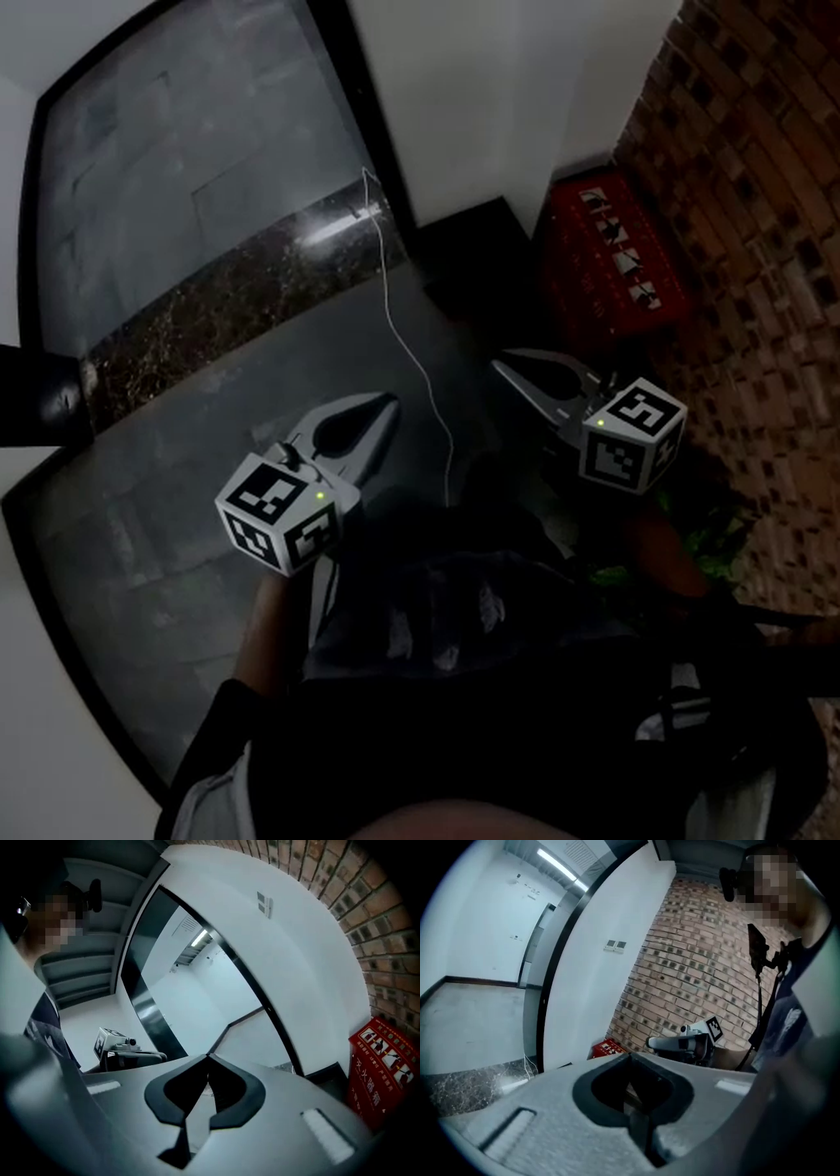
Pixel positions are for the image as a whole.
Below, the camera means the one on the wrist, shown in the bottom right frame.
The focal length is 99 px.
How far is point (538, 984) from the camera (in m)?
0.448
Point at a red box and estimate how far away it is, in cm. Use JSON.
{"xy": [609, 1048], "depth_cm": 74.8}
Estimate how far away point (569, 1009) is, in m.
0.653
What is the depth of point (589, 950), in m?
0.595
